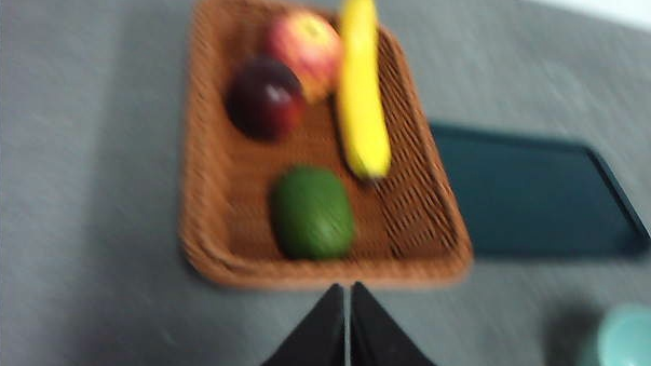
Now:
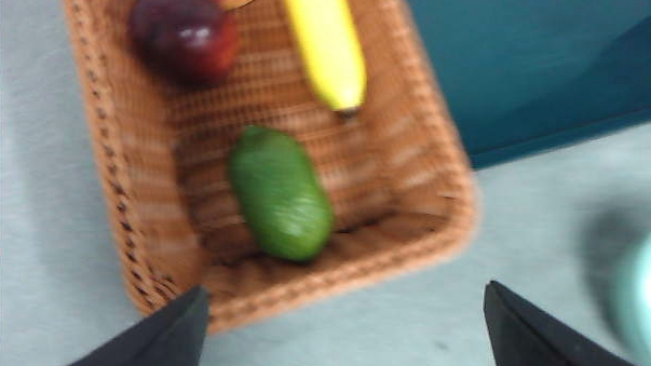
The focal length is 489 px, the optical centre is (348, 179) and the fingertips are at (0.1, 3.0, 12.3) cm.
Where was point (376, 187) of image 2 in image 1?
[384, 240]
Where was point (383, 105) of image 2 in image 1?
[398, 183]
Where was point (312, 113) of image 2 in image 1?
[343, 178]
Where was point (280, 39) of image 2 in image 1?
[325, 131]
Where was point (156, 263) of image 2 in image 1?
[212, 224]
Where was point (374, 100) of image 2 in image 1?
[391, 179]
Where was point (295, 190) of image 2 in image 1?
[333, 203]
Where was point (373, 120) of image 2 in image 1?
[388, 193]
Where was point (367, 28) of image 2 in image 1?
[395, 127]
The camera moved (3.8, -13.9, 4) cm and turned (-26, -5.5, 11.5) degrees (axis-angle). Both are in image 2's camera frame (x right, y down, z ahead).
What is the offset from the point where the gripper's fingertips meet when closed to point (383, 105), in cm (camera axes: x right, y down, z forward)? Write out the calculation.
In image 1: (398, 183)
Lens distortion: small
Without the rotation = (398, 183) rotated by (26, 5.5, -11.5) degrees = (430, -72)
Parallax in y = -72 - 105 = -177 px
Pixels from centre = -72 - 179 = -251 px
Depth = (focal length * move down - pixels from centre * move ahead) / parallax = (489 * (-13.9) - (-251) * 4) / (-177) = (-6797.1 - (-1004)) / (-177) = -5793.1 / (-177) = 32.7 cm
Right of the camera = (x - centre x) * depth / focal length = (383 - 348) * 32.7 / 489 = 2.3 cm
Down from the camera = (y - centre y) * depth / focal length = (105 - 179) * 32.7 / 489 = -4.9 cm
Offset = (right, down, depth) - fingertips = (2.3, -4.9, 32.7) - (0.1, 3.0, 12.3) = (2.2, -7.9, 20.4) cm
Between the fingers? no
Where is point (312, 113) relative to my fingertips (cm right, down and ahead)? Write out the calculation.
In image 1: (343, 178)
Lens distortion: small
Without the rotation = (343, 178) rotated by (26, 5.5, -11.5) degrees = (368, -64)
Parallax in y = -64 - 113 = -177 px
Pixels from centre = -64 - 179 = -243 px
Depth = (focal length * move down - pixels from centre * move ahead) / parallax = (489 * (-13.9) - (-243) * 4) / (-177) = (-6797.1 - (-972)) / (-177) = -5825.1 / (-177) = 32.9 cm
Right of the camera = (x - centre x) * depth / focal length = (312 - 348) * 32.9 / 489 = -2.4 cm
Down from the camera = (y - centre y) * depth / focal length = (113 - 179) * 32.9 / 489 = -4.4 cm
Offset = (right, down, depth) - fingertips = (-2.4, -4.4, 32.9) - (0.1, 3.0, 12.3) = (-2.5, -7.4, 20.6) cm
Between the fingers? no
